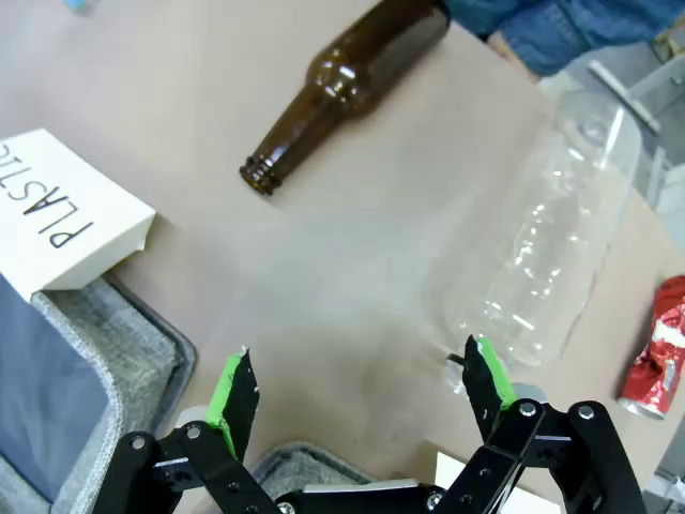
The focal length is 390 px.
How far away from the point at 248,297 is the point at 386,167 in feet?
0.424

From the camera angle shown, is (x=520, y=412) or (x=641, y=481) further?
(x=641, y=481)

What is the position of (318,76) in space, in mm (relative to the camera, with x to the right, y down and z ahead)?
(-15, -118, 224)

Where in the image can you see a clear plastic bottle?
[546, 258]

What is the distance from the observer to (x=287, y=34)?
0.269 meters

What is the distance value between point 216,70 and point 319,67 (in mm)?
91

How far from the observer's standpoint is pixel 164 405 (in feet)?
0.744

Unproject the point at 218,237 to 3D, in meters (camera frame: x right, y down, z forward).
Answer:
(-0.081, -0.019, 0.249)

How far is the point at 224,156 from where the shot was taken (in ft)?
0.834

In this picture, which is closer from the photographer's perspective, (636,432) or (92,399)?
(92,399)

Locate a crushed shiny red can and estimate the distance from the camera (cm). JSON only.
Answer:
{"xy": [655, 347], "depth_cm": 25.1}

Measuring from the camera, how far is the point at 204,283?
0.803 ft

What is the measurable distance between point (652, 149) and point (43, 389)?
2200 mm

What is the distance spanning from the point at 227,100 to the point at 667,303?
40.4 cm

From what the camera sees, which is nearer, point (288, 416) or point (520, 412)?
point (520, 412)

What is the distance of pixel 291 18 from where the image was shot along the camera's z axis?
27.1 cm

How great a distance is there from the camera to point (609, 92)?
1.427m

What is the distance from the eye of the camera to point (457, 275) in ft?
0.872

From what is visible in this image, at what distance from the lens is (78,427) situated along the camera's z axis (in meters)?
0.219
